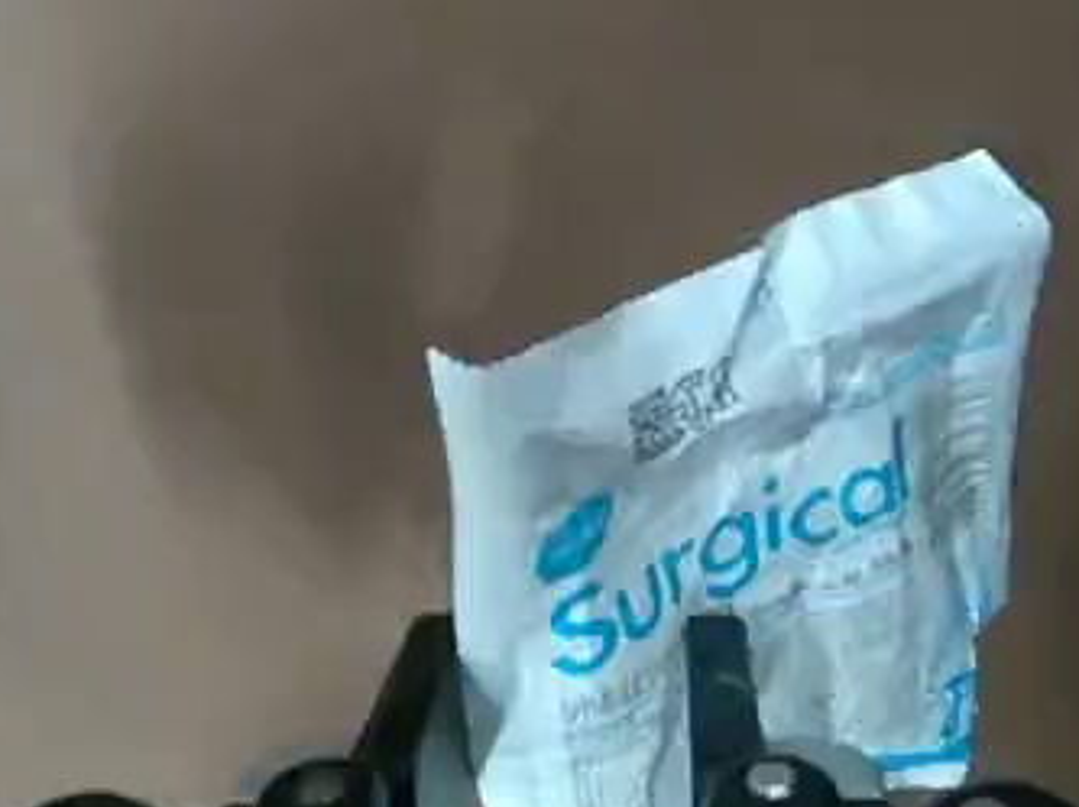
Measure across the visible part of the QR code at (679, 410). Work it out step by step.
Real span ≈ 1.2 cm
Edges: (633, 436), (730, 383)
Span in the image = √((730 − 633)² + (436 − 383)²) = 111 px
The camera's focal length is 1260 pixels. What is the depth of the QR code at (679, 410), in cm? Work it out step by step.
Depth = focal length × real span ÷ span in the image = 1260 × 1.2 ÷ 111 = 13.6 cm
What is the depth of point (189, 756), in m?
0.159
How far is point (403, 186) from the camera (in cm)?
14.5
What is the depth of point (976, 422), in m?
0.160
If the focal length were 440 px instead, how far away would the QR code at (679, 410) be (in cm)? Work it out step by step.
Depth = focal length × real span ÷ span in the image = 440 × 1.2 ÷ 111 = 4.8 cm
